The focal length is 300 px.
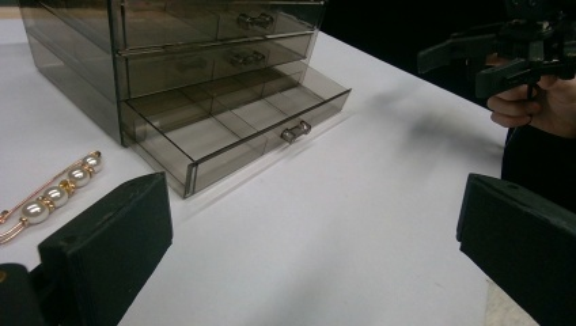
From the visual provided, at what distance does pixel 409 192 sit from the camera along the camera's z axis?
27.0 centimetres

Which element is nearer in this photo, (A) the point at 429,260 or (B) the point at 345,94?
(A) the point at 429,260

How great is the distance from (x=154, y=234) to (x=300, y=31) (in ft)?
0.955

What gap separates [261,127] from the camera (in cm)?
28.5

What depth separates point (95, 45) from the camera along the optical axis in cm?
17.7

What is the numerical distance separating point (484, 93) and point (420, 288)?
179 millimetres

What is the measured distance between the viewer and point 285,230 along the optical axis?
0.199 meters

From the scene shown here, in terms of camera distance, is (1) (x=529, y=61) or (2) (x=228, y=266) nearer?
(2) (x=228, y=266)

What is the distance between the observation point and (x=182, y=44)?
0.205 metres

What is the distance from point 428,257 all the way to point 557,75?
0.622 ft

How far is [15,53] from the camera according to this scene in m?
0.265

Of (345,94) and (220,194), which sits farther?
(345,94)

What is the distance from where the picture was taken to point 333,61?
1.579 feet

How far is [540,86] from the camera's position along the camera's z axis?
0.945ft

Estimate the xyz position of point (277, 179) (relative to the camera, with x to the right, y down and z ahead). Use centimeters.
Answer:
(-0.8, 1.3, 23.4)

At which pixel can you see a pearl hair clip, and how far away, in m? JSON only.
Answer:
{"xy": [57, 192], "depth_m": 0.163}

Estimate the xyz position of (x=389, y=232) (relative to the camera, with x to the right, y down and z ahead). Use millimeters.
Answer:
(77, 53, 224)

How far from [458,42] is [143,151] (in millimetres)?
337
